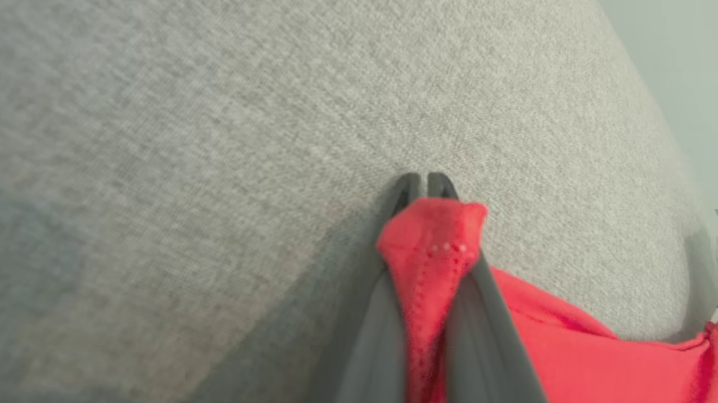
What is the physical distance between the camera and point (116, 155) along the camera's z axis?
0.223 feet

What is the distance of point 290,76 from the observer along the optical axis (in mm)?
84

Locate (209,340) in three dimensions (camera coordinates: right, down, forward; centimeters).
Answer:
(-2.6, 2.5, 7.4)

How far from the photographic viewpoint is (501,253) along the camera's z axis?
11.7 cm

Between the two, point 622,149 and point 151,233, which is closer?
point 151,233

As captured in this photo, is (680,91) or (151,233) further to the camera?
(680,91)

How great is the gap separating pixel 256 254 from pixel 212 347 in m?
0.02

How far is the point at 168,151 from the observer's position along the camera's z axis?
7.2cm

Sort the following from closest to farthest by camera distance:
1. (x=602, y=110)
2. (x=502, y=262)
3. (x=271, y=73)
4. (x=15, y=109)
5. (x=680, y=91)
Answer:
(x=15, y=109) < (x=271, y=73) < (x=502, y=262) < (x=602, y=110) < (x=680, y=91)

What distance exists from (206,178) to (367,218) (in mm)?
36

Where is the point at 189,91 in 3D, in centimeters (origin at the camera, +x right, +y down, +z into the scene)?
(-3.1, -2.1, 7.4)

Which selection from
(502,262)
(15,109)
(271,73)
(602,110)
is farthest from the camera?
(602,110)

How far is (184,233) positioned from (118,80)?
29mm

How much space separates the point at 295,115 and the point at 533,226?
0.09 meters

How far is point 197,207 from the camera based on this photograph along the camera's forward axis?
74 millimetres

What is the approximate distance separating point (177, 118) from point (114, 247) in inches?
0.95

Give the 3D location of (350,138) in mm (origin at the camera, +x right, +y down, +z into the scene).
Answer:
(-2, -15, 91)

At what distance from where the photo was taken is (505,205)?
4.72 inches

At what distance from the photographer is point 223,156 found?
7.6 centimetres

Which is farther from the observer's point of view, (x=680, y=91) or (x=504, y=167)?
(x=680, y=91)

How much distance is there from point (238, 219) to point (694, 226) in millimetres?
330

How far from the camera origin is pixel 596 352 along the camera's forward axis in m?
0.14

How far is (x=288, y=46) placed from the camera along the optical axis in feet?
0.28
